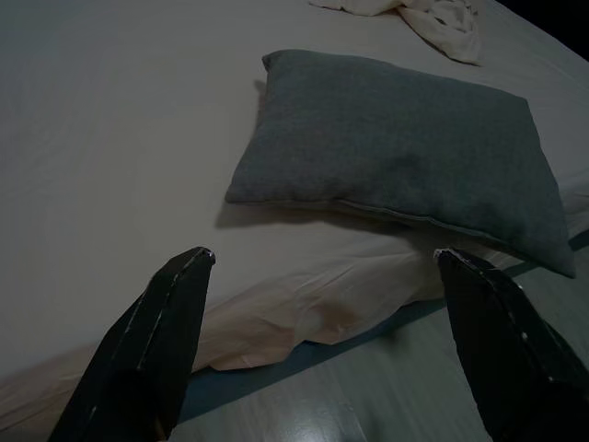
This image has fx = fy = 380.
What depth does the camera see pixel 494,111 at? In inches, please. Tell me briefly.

Estimated at 19in.

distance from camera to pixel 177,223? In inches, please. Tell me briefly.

Somewhere near 17in.

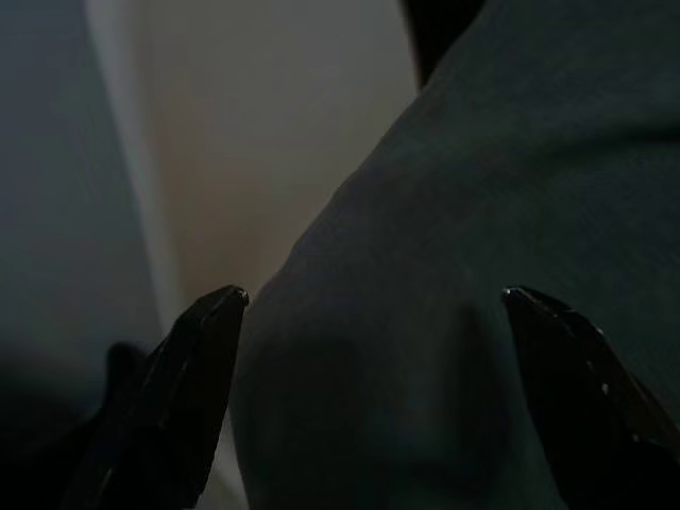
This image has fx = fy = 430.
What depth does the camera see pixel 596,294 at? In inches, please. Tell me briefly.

Estimated at 5in.

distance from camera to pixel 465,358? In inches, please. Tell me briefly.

Somewhere near 5in.

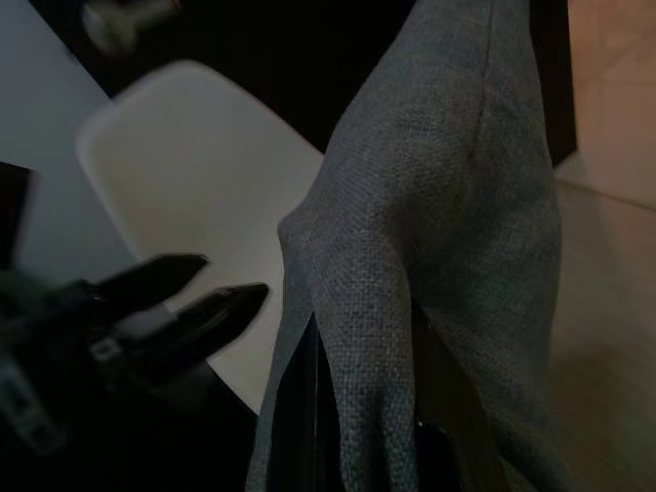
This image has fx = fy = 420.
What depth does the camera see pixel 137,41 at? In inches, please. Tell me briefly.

Estimated at 24in.

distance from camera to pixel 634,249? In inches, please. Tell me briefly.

Somewhere near 35in.

